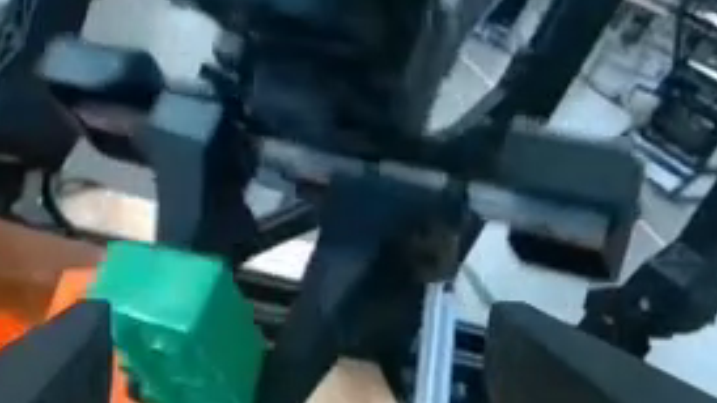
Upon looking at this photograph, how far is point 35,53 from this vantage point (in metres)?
0.541

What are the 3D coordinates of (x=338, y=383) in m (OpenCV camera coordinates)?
(-0.018, 0.150, 0.704)

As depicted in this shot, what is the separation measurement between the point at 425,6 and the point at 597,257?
9.1 cm

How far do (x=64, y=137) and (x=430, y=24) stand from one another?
0.399 meters

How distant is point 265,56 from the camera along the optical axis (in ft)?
0.846

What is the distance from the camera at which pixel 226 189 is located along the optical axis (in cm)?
27.9

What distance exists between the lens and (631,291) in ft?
2.674

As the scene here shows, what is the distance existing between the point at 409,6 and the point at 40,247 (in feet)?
1.376

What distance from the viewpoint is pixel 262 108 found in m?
0.267

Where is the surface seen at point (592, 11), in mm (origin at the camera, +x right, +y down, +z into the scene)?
(163, -135, 628)

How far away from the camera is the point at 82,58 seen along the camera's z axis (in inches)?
11.65

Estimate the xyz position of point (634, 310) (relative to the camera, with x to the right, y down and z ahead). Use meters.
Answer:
(0.247, 0.099, 0.813)

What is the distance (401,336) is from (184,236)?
49.6cm

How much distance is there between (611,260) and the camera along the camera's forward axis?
0.262 meters

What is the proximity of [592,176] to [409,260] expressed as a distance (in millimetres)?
60

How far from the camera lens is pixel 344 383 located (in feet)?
2.325

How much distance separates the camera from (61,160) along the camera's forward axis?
1.923 feet
